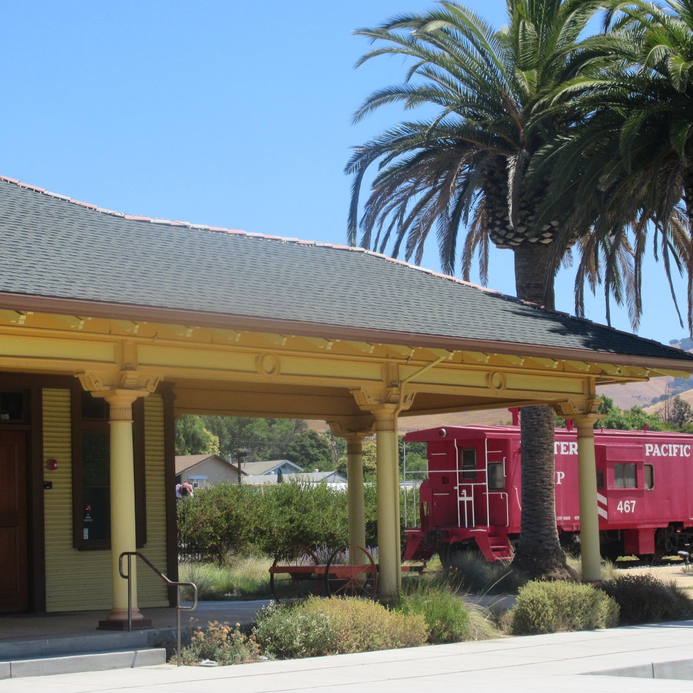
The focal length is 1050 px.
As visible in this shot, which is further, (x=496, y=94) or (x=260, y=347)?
(x=496, y=94)

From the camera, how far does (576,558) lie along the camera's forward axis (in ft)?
84.7

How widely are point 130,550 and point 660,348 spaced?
371 inches

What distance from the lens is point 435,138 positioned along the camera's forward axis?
20.9 metres

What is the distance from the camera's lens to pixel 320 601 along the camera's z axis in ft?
41.2

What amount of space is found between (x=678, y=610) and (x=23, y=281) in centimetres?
1066

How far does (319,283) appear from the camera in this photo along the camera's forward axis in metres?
15.3

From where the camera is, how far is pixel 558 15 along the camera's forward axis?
19453 millimetres

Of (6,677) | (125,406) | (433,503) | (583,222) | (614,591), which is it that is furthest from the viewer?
(433,503)

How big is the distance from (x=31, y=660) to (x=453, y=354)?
6.81 meters

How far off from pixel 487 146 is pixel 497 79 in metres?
1.30

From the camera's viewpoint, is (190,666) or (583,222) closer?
(190,666)

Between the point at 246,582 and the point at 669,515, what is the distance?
41.3ft

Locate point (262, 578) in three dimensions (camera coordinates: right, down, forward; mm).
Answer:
(-1796, 4956, 22344)

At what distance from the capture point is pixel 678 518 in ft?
92.1

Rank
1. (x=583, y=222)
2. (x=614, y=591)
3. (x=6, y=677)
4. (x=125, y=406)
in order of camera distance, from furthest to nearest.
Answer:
(x=583, y=222) → (x=614, y=591) → (x=125, y=406) → (x=6, y=677)

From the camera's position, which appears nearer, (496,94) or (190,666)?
(190,666)

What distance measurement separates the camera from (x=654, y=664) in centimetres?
1068

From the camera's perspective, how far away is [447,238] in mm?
21234

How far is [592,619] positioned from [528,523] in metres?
5.76

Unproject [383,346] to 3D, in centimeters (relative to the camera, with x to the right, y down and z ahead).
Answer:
(50, 0, 1408)

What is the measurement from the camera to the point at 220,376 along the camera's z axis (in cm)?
1266

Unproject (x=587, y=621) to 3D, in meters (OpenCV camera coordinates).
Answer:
(3.31, 3.79, 14.40)
